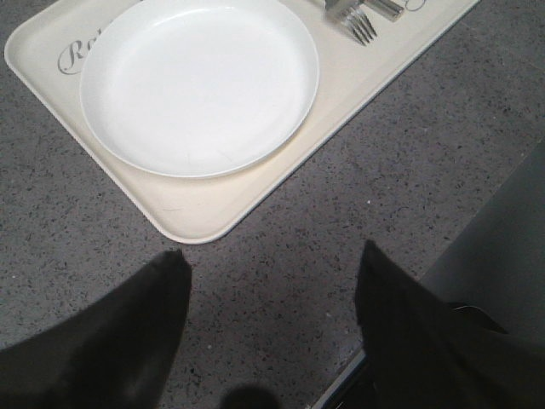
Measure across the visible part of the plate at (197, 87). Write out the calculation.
Physical span ≈ 18.1 cm
Opposite edges: (80, 89), (316, 89)
Apparent span = 316 - 80 = 236 px
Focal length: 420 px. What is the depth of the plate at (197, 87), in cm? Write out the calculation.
Distance from the camera = focal length × physical span / apparent span = 420 × 18.1 / 236 = 32.2 cm
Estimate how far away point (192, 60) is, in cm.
35.1
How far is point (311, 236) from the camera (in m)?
0.28
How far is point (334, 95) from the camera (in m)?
0.33
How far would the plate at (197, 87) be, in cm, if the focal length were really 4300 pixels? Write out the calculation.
Distance from the camera = focal length × physical span / apparent span = 4300 × 18.1 / 236 = 329.8 cm
